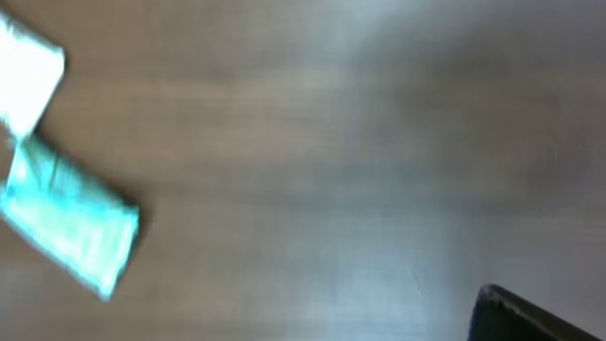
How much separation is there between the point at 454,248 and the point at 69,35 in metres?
0.291

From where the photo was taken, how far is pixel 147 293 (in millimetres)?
396

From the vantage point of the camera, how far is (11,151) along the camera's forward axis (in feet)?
1.262

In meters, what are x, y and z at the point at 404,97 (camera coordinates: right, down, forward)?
(0.056, -0.042, 0.294)

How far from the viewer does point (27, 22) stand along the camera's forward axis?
340mm

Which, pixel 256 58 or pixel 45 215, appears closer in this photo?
pixel 256 58

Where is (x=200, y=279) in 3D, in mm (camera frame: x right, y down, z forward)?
(-77, 81, 376)

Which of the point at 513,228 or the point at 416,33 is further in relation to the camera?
the point at 513,228

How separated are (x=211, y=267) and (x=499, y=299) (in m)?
0.297

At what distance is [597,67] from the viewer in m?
0.267

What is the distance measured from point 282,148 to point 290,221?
0.050 m

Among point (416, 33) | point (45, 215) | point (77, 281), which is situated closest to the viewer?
point (416, 33)

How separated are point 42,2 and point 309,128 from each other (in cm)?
21.2

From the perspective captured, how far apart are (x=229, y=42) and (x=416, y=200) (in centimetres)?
14.7

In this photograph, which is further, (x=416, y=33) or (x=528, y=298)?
(x=528, y=298)

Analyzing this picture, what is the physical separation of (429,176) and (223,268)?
158 millimetres

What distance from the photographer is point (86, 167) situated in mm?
369

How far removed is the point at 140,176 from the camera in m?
0.359

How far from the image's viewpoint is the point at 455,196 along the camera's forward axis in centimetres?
30.7

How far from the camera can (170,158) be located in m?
0.347

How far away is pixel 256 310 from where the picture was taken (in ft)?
1.220

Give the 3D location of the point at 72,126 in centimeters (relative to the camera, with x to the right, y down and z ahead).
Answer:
(-17.5, -3.2, 36.1)

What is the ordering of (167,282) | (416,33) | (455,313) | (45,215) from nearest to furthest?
1. (416,33)
2. (455,313)
3. (45,215)
4. (167,282)
